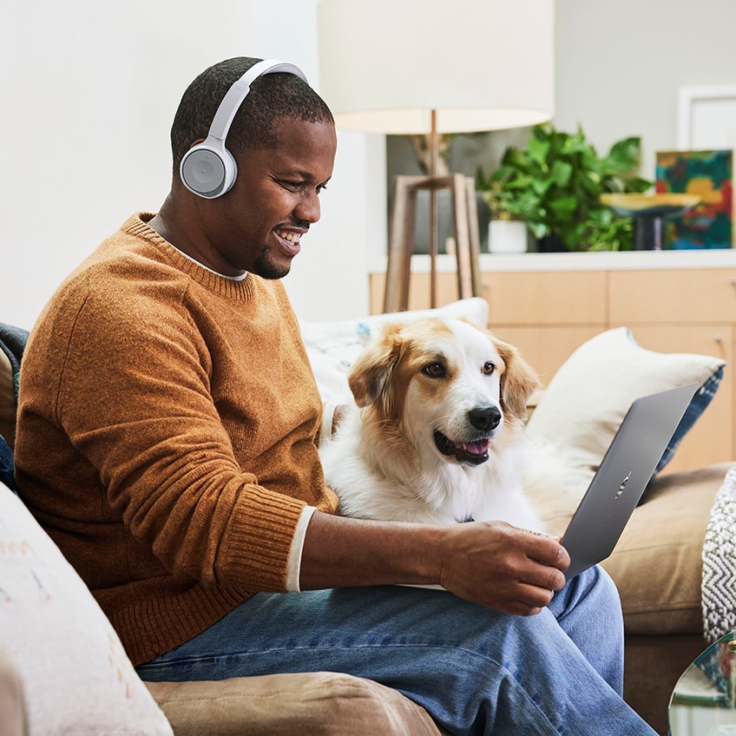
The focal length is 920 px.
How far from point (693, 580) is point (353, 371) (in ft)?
2.26

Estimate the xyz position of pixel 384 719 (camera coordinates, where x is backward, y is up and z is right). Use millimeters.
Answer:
(-937, -359, 17)

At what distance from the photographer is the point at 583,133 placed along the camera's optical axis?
4586mm

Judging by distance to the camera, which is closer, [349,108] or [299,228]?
[299,228]

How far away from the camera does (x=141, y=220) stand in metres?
1.27

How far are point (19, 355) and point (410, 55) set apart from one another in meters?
1.52

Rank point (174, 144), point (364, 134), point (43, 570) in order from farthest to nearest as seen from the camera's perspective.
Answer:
point (364, 134)
point (174, 144)
point (43, 570)

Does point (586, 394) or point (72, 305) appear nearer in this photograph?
point (72, 305)

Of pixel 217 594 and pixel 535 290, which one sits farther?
pixel 535 290

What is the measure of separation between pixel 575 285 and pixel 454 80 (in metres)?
1.86

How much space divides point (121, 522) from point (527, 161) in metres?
3.77

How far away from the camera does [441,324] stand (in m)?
1.49

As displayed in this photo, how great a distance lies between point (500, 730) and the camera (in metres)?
1.08

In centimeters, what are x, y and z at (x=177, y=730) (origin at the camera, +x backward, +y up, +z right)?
(-98, -39, -20)

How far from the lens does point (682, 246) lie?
14.2ft

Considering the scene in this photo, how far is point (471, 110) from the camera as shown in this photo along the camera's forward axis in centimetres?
295

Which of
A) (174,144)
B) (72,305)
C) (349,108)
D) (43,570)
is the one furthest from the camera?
(349,108)

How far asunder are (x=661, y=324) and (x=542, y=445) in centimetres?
221

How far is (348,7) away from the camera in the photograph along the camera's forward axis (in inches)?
99.0

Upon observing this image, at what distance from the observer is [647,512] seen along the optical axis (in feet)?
5.92

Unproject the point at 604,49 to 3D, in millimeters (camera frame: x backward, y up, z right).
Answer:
(-4621, 1606, 1191)

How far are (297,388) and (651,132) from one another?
12.5ft

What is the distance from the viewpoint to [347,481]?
1.48 meters
